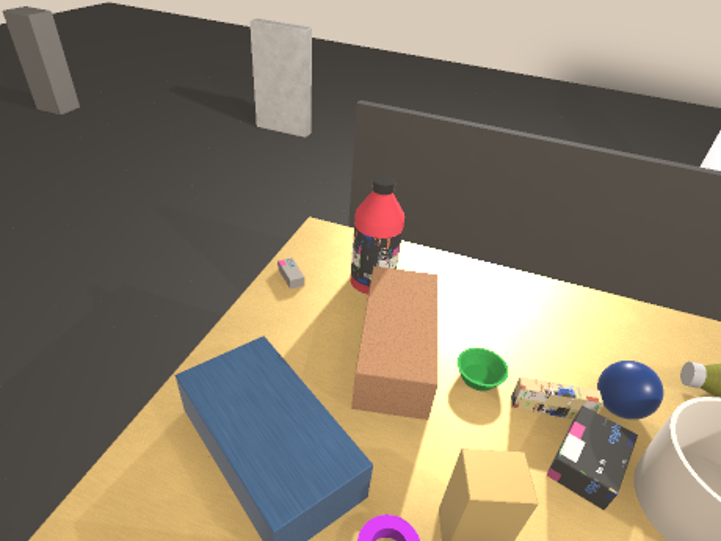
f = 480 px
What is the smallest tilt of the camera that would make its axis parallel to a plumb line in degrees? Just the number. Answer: 53
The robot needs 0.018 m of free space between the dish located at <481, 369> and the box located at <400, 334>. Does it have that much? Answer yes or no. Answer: yes
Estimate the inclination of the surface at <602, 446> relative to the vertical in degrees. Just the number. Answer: 90
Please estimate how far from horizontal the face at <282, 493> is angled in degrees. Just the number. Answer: 0
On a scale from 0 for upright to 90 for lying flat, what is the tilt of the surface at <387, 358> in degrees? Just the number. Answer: 90
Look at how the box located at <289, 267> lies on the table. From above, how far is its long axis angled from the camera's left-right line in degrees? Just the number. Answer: 63
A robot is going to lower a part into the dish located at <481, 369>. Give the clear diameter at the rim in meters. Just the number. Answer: 0.056
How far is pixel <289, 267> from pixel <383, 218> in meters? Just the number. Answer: 0.167
